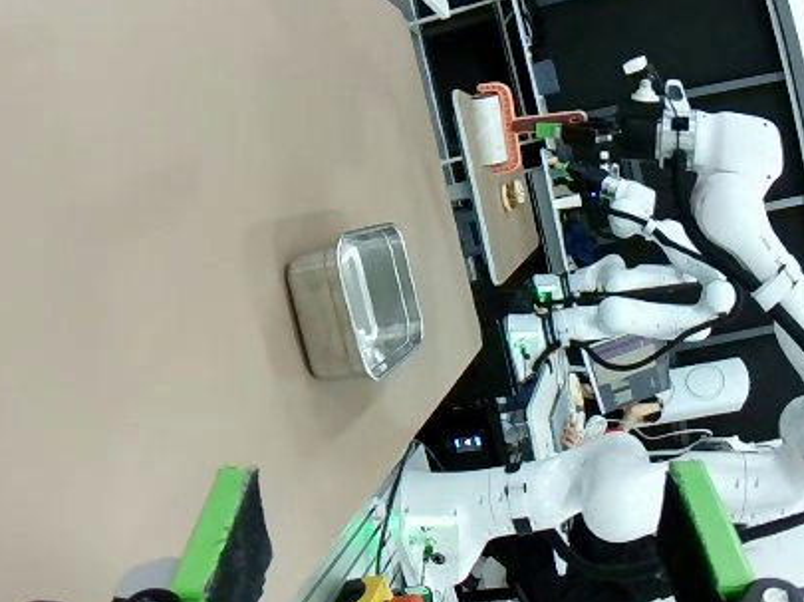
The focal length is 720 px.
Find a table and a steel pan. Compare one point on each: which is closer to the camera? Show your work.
Table: at (20, 189), depth ≈ 31.8 cm
Steel pan: at (358, 302), depth ≈ 60.5 cm
Compare the depths: 31.8 < 60.5
Closer: table
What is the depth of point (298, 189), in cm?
64.3
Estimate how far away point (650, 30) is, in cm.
380.9
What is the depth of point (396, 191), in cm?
93.0
